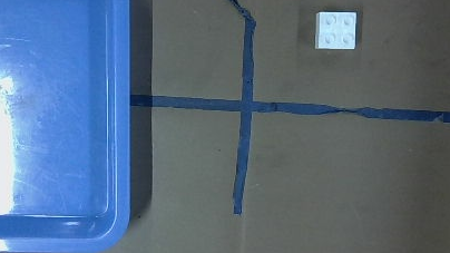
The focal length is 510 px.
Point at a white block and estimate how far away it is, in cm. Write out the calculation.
Pixel: (334, 26)
Edge pixels: (316, 30), (355, 30)
Span in the image = 355 - 316 = 39 px
Physical span ≈ 3.4 cm
Distance from the camera = focal length × physical span / span in the image = 510 × 3.4 / 39 = 44.5 cm
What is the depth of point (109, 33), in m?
0.46
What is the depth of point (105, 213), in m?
0.48
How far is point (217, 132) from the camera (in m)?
0.48
